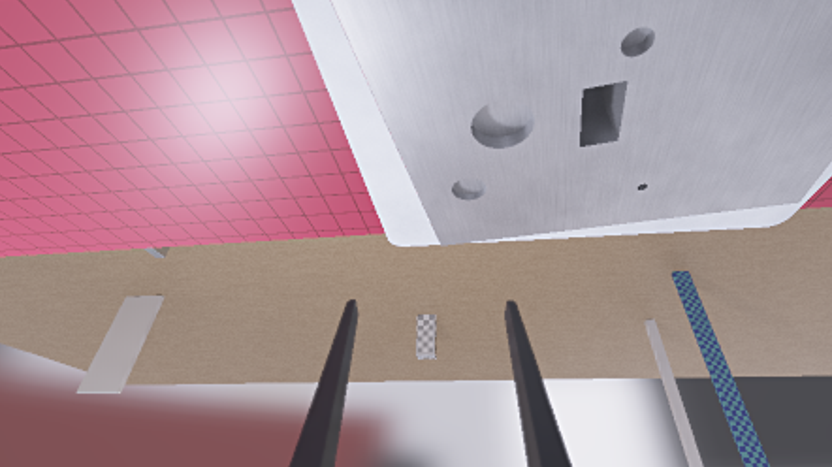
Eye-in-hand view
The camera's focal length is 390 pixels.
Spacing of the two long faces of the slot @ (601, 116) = 17 mm
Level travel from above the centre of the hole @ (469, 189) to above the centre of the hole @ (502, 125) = 45 mm
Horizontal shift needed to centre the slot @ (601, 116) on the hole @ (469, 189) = 72 mm
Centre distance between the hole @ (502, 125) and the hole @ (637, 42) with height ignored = 58 mm
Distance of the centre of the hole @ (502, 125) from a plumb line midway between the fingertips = 31 mm
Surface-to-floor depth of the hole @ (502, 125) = 8 mm
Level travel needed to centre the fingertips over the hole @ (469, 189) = 56 mm
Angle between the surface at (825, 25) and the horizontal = 0 degrees
